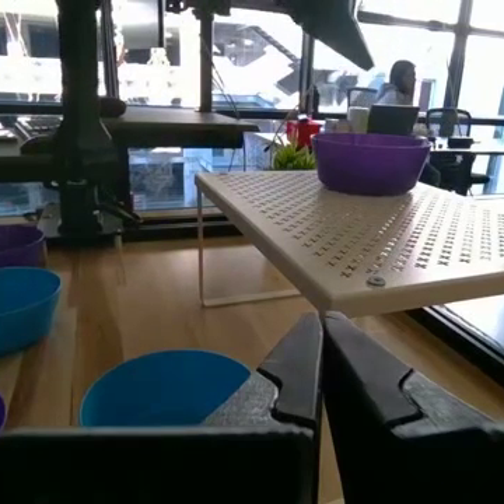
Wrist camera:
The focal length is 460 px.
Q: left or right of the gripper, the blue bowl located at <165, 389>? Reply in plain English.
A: With the gripper as reference, the blue bowl located at <165, 389> sits to the left.
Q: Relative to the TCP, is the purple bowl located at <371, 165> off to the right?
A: yes
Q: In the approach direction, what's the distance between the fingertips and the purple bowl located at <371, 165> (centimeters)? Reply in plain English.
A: The approach depth from the fingertips to the purple bowl located at <371, 165> is about 31 centimeters.
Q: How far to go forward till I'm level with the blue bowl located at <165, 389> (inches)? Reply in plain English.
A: For the fingertips to be even with the blue bowl located at <165, 389>, the arm must advance 7 inches.
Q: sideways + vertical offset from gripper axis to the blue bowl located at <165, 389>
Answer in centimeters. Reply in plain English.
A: In the gripper's own frame, pointing the fingers straight at the blue bowl located at <165, 389> calls for a shift of 10 centimeters left and 16 centimeters down.
